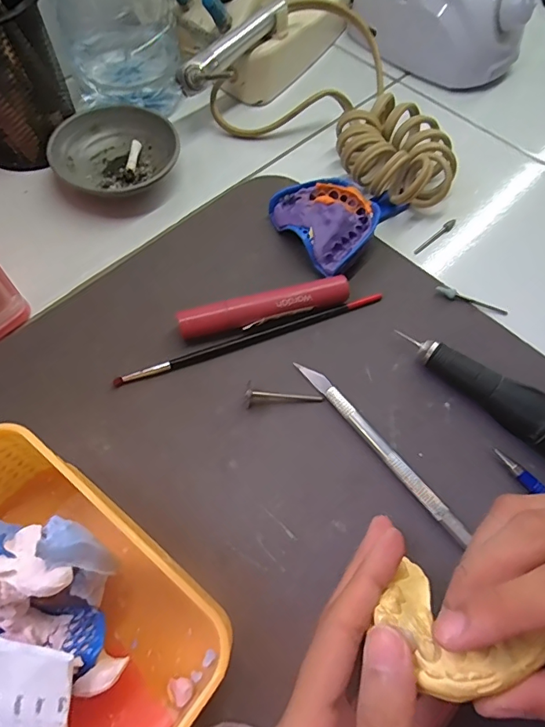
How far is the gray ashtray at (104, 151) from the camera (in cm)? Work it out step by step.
Edges: (46, 150), (180, 150)
Physical size ≈ 9.8 cm
Size in pixels = 180 - 46 = 134 px
Focal length ≈ 450 px
Distance = focal length · physical size / size in pixels = 450 · 9.8 / 134 = 32.9 cm
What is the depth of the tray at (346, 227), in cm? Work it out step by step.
Edges: (385, 195), (313, 267)
Physical size ≈ 7.1 cm
Size in pixels = √((385 - 313)² + (267 - 195)²) = 102 px
Distance = focal length · physical size / size in pixels = 450 · 7.1 / 102 = 31.3 cm
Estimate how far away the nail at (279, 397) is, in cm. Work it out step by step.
Edges: (245, 403), (323, 397)
Physical size ≈ 4.4 cm
Size in pixels = √((323 - 245)² + (403 - 397)²) = 78 px
Distance = focal length · physical size / size in pixels = 450 · 4.4 / 78 = 25.4 cm
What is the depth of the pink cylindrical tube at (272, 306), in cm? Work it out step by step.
Edges: (177, 327), (349, 285)
Physical size ≈ 10.8 cm
Size in pixels = √((349 - 177)² + (327 - 285)²) = 177 px
Distance = focal length · physical size / size in pixels = 450 · 10.8 / 177 = 27.5 cm
